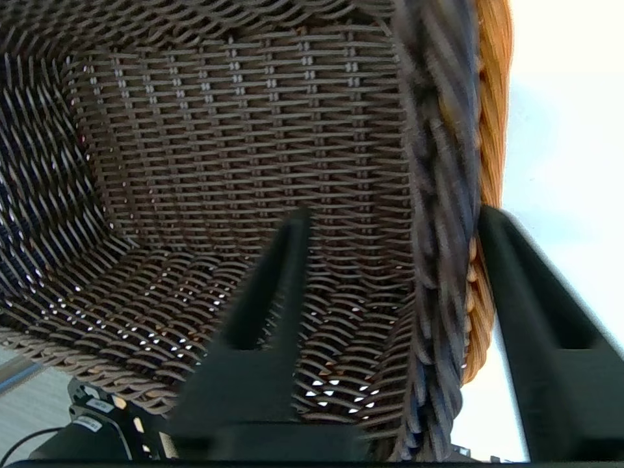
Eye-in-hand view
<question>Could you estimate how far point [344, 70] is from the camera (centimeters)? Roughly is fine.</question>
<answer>roughly 24 centimeters</answer>
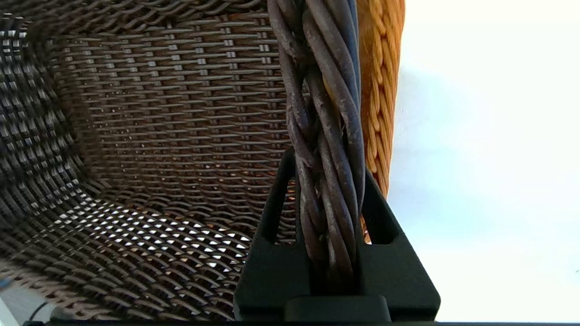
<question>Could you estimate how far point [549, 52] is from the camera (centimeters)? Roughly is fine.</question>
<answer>roughly 22 centimeters</answer>
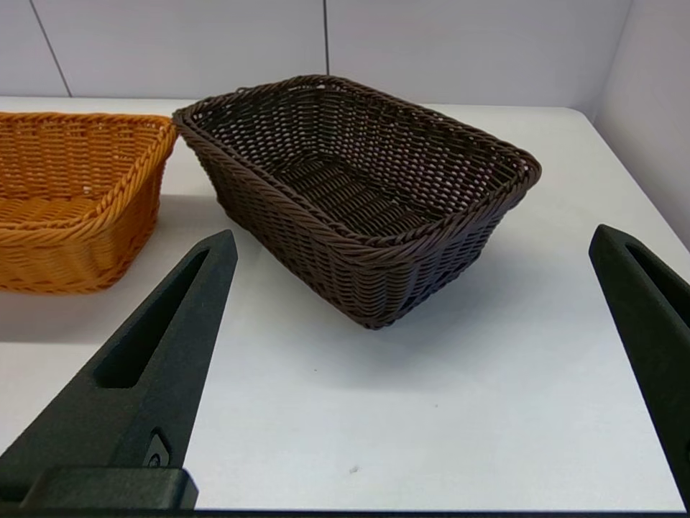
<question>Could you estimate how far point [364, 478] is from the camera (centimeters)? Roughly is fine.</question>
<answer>roughly 26 centimeters</answer>
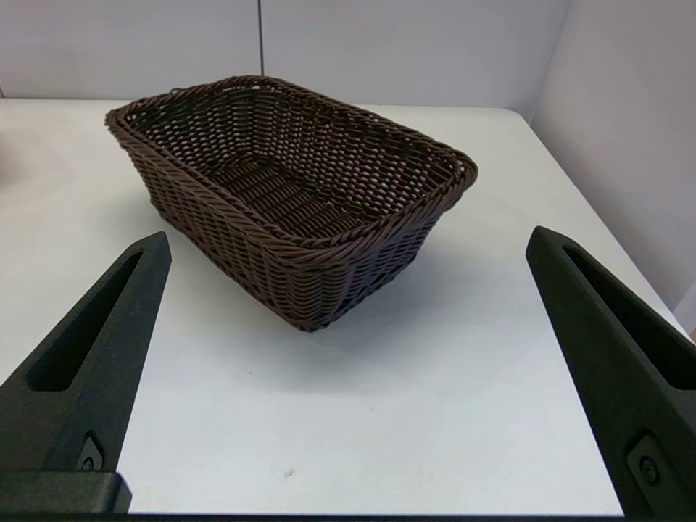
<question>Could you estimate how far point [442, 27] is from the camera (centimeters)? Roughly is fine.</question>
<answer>roughly 65 centimeters</answer>
